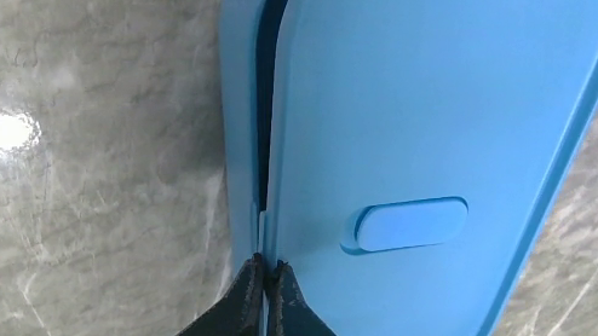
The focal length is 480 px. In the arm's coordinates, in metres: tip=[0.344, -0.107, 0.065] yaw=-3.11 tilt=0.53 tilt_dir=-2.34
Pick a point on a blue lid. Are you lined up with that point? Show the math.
Blue lid: at (450, 52)
Going straight down, the gripper lands at: (244, 227)
Offset right in the image ≈ 0.047 m
Offset up in the image ≈ 0.066 m
Image right, in the arm's axes = (cos(yaw), sin(yaw)) = (cos(-3.11), sin(-3.11)) = (-1.000, -0.032)
Image up, in the arm's axes = (-sin(yaw), cos(yaw)) = (0.032, -1.000)
Move = offset right * image right + offset up * image up = 0.047 * (-1.000, -0.032) + 0.066 * (0.032, -1.000) = (-0.045, -0.068) m
Goal = tip + move = (0.344, -0.107) + (-0.045, -0.068) = (0.299, -0.175) m
Distance to move = sqrt((-0.045)^2 + (-0.068)^2) = 0.082 m
Lined up (within 0.02 m)? 0.082 >= 0.02, so no
